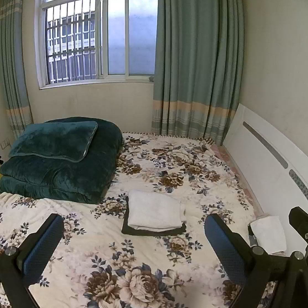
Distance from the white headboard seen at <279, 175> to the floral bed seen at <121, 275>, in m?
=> 1.011
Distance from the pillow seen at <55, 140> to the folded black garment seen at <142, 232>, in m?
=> 0.773
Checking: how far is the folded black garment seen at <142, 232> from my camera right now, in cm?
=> 74.5
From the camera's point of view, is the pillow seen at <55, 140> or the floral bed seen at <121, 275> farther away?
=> pillow
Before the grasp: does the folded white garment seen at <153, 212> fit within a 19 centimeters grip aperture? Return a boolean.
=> false
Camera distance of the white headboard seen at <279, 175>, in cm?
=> 75.2
